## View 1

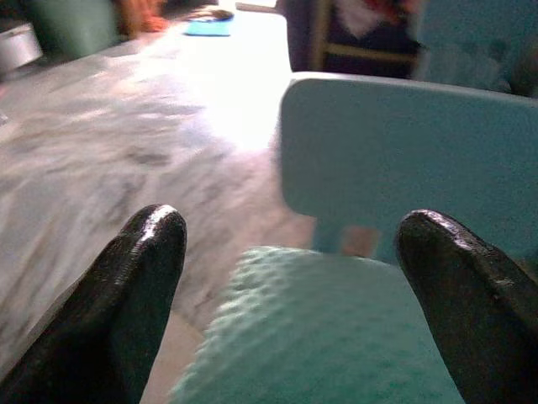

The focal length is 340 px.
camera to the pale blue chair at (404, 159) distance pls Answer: Maybe 42.5 cm.
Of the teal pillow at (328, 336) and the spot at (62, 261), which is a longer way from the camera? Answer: The spot at (62, 261) is the farther one.
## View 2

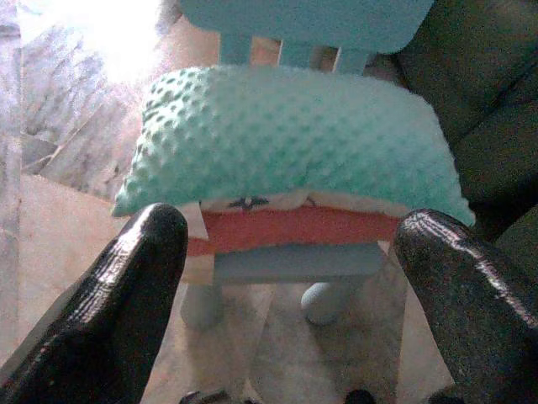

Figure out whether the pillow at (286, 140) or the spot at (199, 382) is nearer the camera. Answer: The pillow at (286, 140).
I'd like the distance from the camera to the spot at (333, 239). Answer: 47.7 cm, roughly.
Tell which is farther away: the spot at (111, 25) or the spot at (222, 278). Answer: I'd go with the spot at (111, 25).
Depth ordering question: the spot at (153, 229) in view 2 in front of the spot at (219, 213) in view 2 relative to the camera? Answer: Yes
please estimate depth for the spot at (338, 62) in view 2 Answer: About 56.4 cm.
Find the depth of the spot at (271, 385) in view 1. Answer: 33.9 cm, roughly.
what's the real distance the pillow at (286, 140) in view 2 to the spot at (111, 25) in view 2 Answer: It comes to 114.5 cm.
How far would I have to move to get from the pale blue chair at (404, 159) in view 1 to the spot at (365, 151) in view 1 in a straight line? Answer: Roughly 4.8 cm.
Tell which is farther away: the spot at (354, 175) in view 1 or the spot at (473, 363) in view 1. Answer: The spot at (354, 175) in view 1 sits farther back.
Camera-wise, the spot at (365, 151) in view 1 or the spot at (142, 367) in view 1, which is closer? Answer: That's the spot at (142, 367) in view 1.
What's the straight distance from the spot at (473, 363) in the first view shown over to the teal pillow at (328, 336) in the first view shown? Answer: It's about 31.0 cm.
